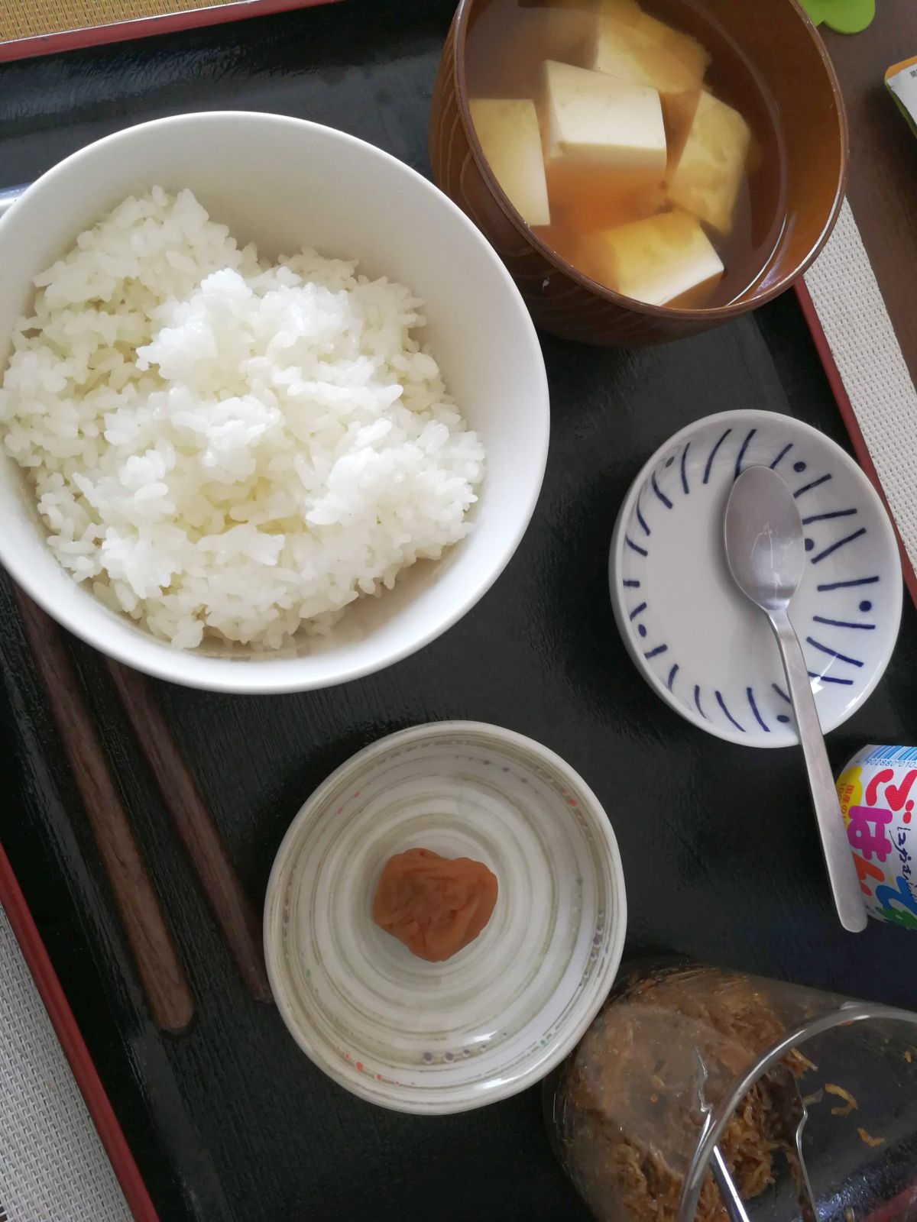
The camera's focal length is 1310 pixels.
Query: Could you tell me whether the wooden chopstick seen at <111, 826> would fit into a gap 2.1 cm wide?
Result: yep
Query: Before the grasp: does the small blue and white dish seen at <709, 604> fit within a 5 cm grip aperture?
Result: nope
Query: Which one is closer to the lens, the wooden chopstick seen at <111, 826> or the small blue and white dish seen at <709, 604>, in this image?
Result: the wooden chopstick
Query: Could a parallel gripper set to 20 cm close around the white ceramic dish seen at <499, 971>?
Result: yep
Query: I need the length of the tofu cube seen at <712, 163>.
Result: approx. 3.3 cm
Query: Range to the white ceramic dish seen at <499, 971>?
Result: approx. 34.9 cm
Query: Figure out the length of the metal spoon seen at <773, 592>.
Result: approx. 13.3 cm
